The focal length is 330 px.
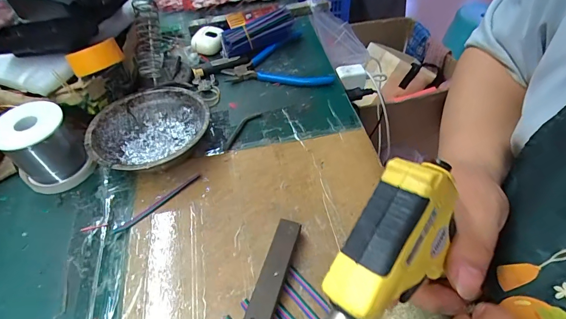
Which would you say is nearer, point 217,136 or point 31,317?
point 31,317

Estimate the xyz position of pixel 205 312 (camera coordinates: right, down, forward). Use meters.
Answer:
(-0.062, 0.122, 0.267)

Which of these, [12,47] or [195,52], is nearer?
[12,47]

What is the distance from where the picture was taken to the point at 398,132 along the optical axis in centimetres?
94.2

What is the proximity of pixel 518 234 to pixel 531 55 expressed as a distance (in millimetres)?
171

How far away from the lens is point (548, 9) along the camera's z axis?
0.27 m

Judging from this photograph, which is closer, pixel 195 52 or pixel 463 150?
pixel 463 150

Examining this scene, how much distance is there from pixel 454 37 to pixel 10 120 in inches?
69.60

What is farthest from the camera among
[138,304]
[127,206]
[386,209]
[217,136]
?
[217,136]

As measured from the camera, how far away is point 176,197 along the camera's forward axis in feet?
1.12

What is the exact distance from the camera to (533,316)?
0.21 m

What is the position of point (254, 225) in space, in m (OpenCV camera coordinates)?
(-0.027, 0.062, 0.317)

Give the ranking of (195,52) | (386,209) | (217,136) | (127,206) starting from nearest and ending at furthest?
(386,209) < (127,206) < (217,136) < (195,52)

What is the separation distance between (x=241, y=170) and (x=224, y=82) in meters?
0.16

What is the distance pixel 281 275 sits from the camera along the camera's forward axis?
0.883ft

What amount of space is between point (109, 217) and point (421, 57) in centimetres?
106.6

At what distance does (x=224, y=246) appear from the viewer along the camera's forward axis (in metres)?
0.30

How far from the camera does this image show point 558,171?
0.20 m

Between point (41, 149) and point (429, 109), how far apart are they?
900mm

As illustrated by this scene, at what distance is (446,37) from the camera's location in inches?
64.70

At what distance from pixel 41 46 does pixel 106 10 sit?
80mm

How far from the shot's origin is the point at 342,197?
33.3cm

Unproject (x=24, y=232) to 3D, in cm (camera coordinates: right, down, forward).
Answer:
(-25.2, 7.1, 32.6)
